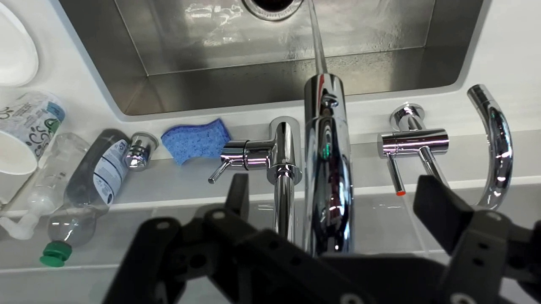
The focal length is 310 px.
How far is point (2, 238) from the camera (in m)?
0.503
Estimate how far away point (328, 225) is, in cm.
16.1
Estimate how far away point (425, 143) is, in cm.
45.1
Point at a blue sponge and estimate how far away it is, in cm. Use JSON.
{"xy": [190, 142], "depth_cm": 53.4}
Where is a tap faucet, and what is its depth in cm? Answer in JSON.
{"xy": [271, 154], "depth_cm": 47.2}
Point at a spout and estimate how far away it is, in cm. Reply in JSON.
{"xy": [495, 123], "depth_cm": 29.5}
